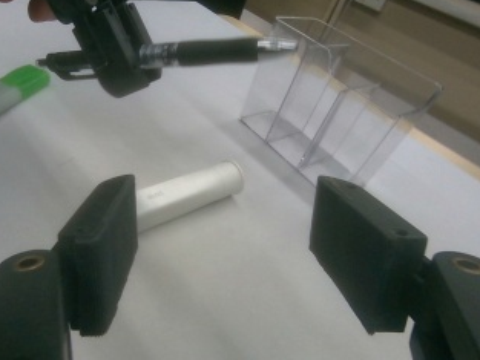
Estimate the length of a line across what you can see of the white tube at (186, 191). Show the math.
Actual size ≈ 2.3 cm
Edges: (181, 176), (192, 209)
Size in pixels = √((192 - 181)² + (209 - 176)²) = 35 px
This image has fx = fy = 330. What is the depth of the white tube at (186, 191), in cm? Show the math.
Distance = focal length · actual size / size in pixels = 330 · 2.3 / 35 = 21.7 cm
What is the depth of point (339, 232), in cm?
8.7
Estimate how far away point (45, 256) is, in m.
0.066
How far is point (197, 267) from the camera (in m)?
0.200
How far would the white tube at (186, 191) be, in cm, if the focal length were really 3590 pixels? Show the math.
Distance = focal length · actual size / size in pixels = 3590 · 2.3 / 35 = 235.9 cm
